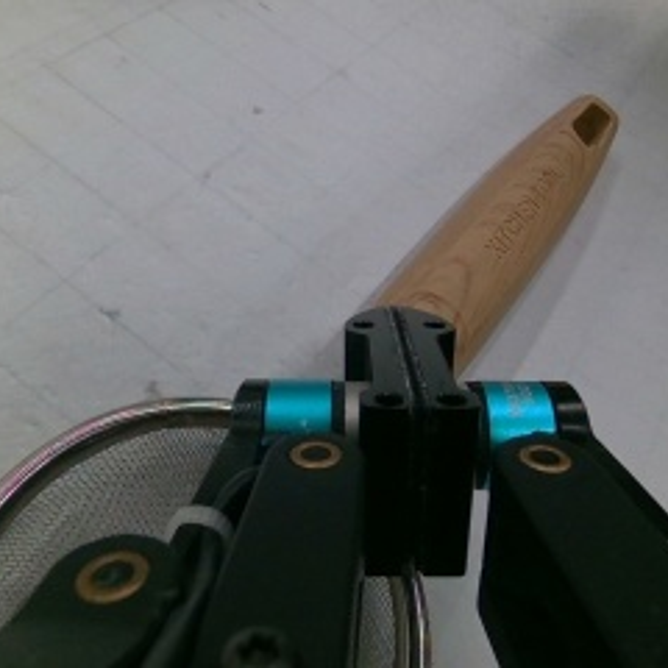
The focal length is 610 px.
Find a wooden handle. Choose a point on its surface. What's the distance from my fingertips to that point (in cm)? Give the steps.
Where the fingertips would meet: at (388, 374), depth ≈ 11.4 cm
Wooden handle: at (460, 282), depth ≈ 11.4 cm
Forward = object depth − fingertip depth = 11.4 − 11.4 = 0.0 cm
Right of the fingertips ≈ 1.4 cm
Down from the fingertips ≈ -1.7 cm
Total distance = √(forward² + right² + down²) = √(0.0² + 1.4² + (-1.7)²) = 2.2 cm
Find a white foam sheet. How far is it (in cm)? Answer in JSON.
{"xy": [93, 196], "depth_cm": 13.0}
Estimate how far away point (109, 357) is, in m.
0.114
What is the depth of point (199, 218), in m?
0.134
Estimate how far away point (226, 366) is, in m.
0.119
